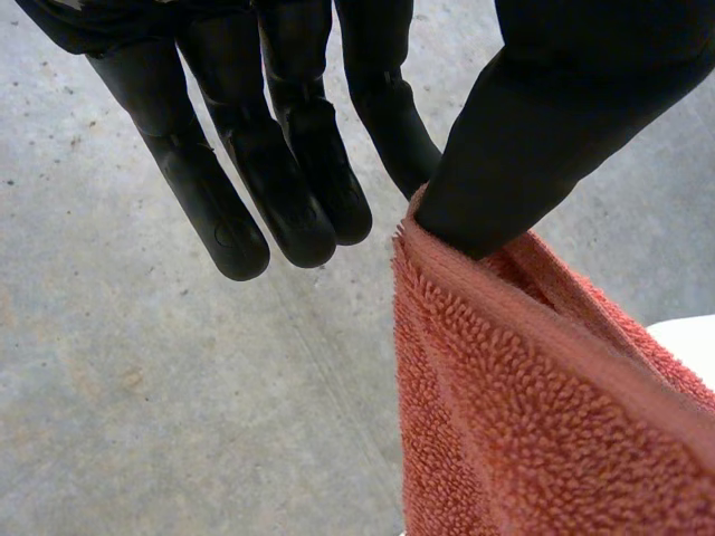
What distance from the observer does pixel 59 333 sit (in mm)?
604

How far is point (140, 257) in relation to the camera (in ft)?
2.156

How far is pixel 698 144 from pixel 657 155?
0.533 feet

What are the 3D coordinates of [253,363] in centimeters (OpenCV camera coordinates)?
(-16.2, 14.1, 67.2)

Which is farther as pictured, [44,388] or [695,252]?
[695,252]

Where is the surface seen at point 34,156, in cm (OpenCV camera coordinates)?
(-48.1, -17.1, 64.4)

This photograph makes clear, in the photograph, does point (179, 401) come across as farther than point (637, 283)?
No

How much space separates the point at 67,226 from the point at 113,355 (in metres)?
0.203

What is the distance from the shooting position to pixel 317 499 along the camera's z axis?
2.153ft

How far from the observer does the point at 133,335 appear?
631 millimetres

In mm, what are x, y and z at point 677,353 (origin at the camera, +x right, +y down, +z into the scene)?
(542, 139, 739)

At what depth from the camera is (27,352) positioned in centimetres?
58.7

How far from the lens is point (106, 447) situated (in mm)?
591

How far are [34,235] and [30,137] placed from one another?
15.2 cm

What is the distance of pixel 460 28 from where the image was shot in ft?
3.141

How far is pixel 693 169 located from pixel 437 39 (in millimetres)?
728

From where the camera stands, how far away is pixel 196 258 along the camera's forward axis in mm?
681

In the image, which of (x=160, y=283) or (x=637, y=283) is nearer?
(x=160, y=283)

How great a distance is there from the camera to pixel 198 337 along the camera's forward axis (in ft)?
2.154

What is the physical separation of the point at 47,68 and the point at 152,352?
47.5 cm

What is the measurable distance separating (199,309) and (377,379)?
11.95 inches
